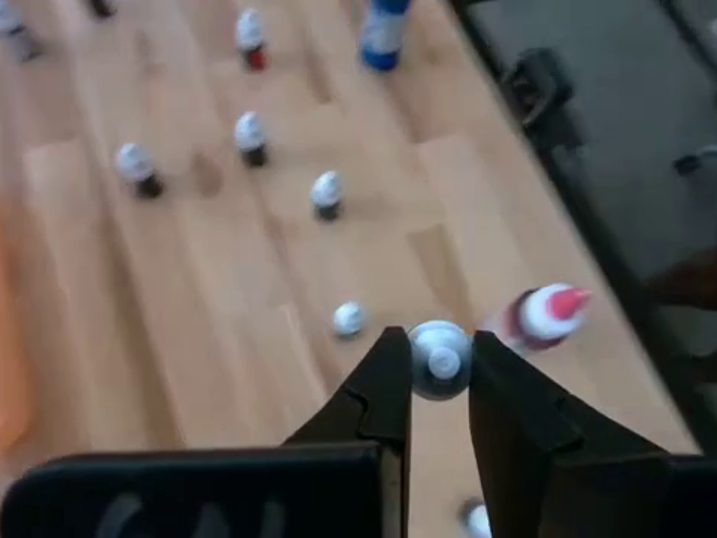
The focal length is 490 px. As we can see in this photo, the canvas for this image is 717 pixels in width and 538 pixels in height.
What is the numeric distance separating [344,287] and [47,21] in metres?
0.304

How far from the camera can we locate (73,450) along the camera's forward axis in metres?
0.295

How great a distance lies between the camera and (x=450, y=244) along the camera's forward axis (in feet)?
1.198

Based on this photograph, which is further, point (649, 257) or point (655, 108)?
point (655, 108)

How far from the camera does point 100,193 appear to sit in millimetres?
350

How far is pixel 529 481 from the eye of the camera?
6.6 cm

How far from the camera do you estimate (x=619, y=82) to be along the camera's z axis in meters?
1.522

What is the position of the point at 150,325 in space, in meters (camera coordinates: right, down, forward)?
(-0.133, 0.036, 0.326)

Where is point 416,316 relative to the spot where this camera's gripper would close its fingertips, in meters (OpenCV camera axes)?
(0.020, 0.014, 0.236)

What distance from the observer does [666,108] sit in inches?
59.12

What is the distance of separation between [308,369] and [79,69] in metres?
0.280

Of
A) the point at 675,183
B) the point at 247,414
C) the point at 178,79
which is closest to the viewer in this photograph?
the point at 247,414

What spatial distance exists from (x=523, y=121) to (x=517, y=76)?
36 mm

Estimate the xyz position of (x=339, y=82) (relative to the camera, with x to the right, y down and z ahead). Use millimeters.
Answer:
(-14, -152, 401)

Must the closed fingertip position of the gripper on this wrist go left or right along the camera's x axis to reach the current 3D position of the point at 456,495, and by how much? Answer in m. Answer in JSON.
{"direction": "right", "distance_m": 0.042}

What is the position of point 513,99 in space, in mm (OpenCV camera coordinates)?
(130, -142, 394)

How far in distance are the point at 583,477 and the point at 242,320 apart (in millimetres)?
300

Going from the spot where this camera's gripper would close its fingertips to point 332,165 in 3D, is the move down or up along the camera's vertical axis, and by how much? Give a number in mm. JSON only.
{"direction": "up", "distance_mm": 100}

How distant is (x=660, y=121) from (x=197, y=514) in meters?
1.821

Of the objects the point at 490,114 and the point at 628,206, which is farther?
the point at 628,206

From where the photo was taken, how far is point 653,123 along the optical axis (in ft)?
4.828

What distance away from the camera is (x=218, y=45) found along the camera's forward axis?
400 mm

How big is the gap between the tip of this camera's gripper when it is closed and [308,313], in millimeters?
237

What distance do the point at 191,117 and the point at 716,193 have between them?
1610 millimetres

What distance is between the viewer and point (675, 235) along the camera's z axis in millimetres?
1326

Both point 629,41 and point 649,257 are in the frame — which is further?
point 629,41

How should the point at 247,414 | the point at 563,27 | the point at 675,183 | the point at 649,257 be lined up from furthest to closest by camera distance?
the point at 563,27
the point at 675,183
the point at 649,257
the point at 247,414
